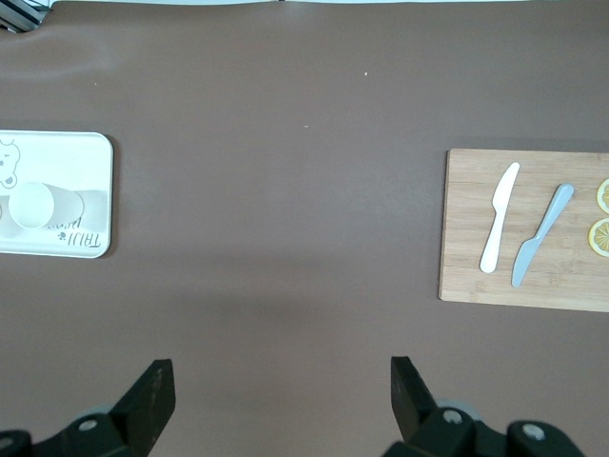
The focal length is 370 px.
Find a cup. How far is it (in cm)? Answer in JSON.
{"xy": [31, 205], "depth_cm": 57.8}
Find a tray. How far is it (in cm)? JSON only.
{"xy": [96, 161], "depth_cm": 64.4}
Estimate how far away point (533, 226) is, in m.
0.558
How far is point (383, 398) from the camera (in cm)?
60.5
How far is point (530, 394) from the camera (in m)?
0.578
